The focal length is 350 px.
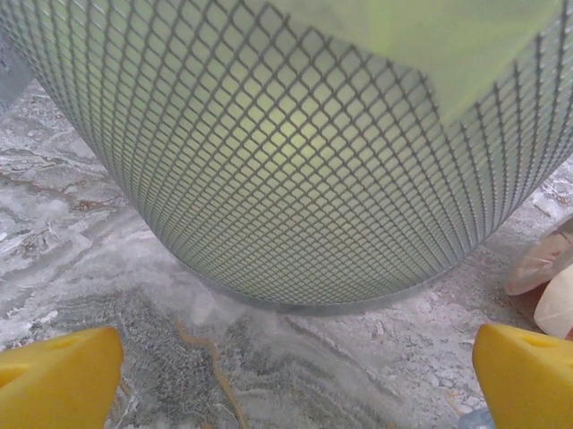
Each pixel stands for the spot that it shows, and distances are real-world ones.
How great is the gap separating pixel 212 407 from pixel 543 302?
0.14 meters

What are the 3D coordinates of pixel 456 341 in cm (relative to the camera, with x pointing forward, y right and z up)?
(15.6, 7.4, -5.7)

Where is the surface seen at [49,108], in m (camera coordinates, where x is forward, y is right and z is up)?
(0.258, -0.179, 0.079)

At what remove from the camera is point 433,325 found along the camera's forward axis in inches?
6.32

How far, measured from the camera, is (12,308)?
0.551 feet

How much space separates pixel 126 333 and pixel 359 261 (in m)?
0.11

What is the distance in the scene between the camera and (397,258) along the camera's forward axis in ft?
0.40

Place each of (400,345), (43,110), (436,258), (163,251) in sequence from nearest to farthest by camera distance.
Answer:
(436,258) < (400,345) < (163,251) < (43,110)

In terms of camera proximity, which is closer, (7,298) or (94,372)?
(94,372)

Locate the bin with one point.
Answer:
(295, 160)

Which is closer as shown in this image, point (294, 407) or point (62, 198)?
point (294, 407)

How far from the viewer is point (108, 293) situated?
172mm

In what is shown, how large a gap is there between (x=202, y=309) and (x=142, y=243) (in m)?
0.05

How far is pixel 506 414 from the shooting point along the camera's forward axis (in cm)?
8.0

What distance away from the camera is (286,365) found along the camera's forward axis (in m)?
0.15

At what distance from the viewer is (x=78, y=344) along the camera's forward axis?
7.9 centimetres

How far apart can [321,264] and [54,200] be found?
0.578 feet

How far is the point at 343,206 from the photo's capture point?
94mm
